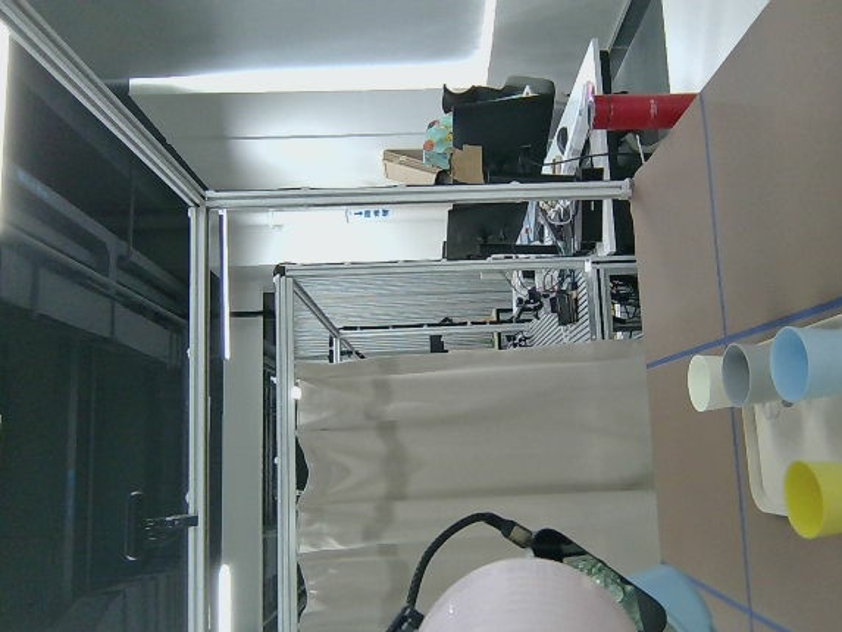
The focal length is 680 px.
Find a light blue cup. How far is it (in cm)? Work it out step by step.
Position in the image: (814, 360)
Edge pixels: (823, 329), (823, 396)
Size in the image = 396 − 329 = 67 px
Real size ≈ 6.5 cm
Depth = focal length × real size ÷ size in the image = 680 × 6.5 ÷ 67 = 66.0 cm
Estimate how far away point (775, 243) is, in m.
0.873
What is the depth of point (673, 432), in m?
1.271
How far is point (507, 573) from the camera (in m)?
0.175
